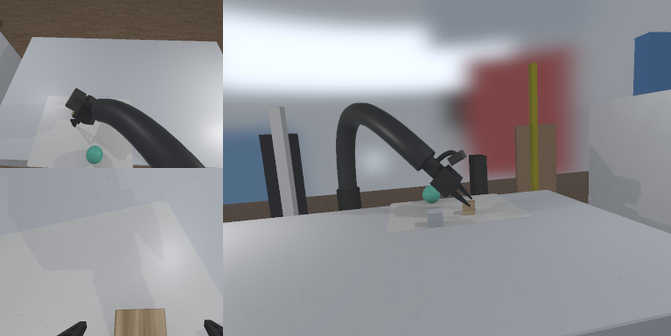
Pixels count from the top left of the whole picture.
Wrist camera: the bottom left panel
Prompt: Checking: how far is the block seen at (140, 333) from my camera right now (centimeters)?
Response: 9.7

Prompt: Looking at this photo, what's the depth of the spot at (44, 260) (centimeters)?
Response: 18.3

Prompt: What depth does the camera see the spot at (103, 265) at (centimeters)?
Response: 16.9

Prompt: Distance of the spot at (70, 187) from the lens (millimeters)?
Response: 247

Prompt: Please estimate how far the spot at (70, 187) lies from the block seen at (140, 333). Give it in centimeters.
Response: 20.9

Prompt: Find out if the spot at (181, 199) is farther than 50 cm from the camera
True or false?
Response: false

